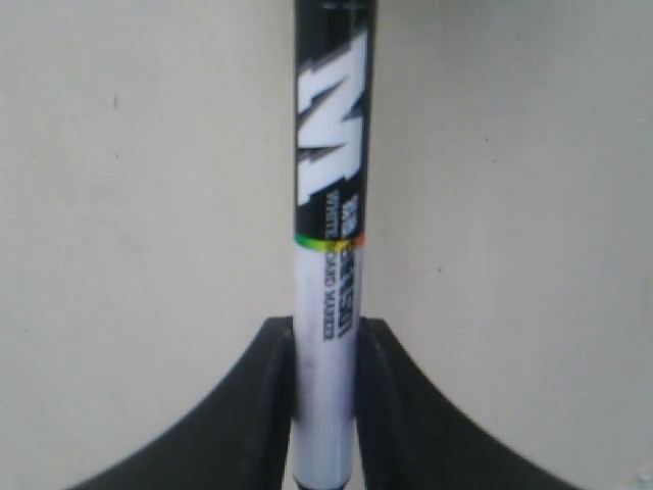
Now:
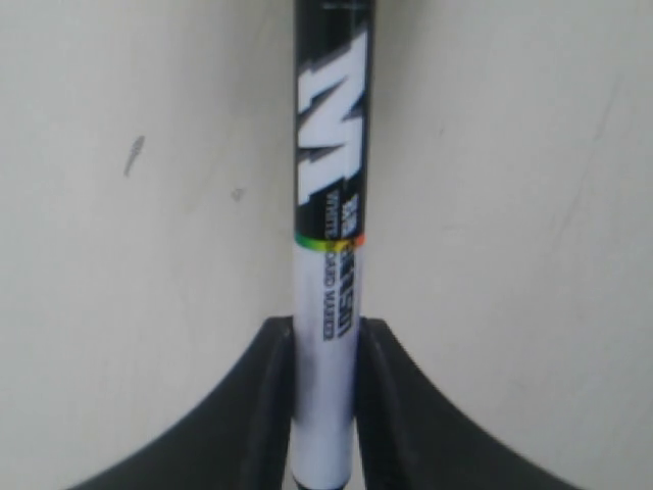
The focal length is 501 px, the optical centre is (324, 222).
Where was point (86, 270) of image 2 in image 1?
out of view
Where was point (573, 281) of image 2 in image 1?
out of view
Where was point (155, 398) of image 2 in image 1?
out of view
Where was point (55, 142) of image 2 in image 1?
out of view
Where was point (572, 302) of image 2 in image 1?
out of view
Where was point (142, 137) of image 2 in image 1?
out of view
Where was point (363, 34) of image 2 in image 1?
moved
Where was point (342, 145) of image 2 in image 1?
moved
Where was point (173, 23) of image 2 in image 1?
out of view
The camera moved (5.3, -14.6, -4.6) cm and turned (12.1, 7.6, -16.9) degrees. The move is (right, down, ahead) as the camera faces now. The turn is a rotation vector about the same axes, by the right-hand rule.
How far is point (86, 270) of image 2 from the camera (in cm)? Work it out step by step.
In image 1: out of view, so can't triangulate
Depth ≈ 15.9 cm
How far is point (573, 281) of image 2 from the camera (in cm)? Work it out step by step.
In image 1: out of view, so can't triangulate
Depth ≈ 15.0 cm
